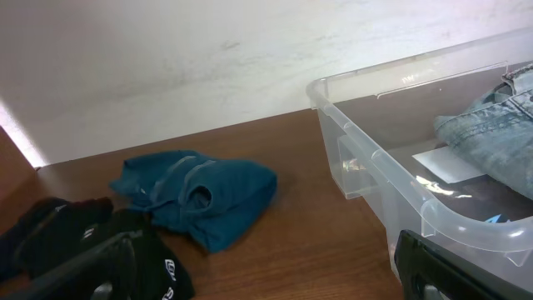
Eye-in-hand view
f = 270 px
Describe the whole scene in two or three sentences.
A crumpled teal cloth item and a black one with a small white mark lie on a brown wooden surface in front of a pale wall. On the right is a clear plastic bin with a piece of light blue denim inside. Dark gripper fingers show at the bottom left and bottom right.

Which direction, left or right, aligns the end effector with the jeans at pixel (491, 137)?
right

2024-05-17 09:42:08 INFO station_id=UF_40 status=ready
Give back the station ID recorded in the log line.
The station ID is UF_40.

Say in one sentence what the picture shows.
The picture shows teal and black fabric items on a brown wooden surface beside a clear plastic bin containing blue denim.

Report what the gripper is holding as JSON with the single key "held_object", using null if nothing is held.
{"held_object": null}

how far forward must the claw go to be level with the jeans at pixel (491, 137)
about 216 mm

